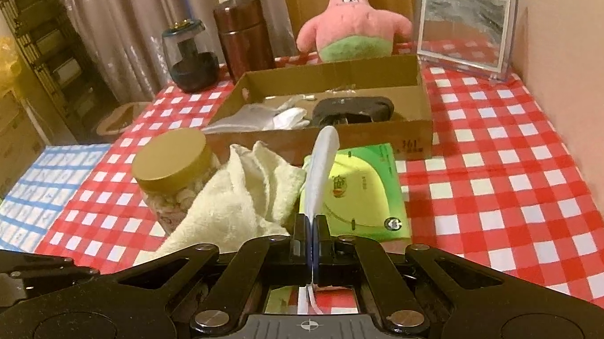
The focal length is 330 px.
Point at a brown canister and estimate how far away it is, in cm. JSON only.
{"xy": [242, 25], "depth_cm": 66.1}
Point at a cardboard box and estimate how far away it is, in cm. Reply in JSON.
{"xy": [394, 77], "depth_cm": 59.4}
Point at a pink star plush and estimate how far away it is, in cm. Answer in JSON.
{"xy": [350, 29], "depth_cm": 61.8}
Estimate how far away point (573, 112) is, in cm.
36.5
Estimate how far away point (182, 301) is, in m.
0.071
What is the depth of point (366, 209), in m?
0.281
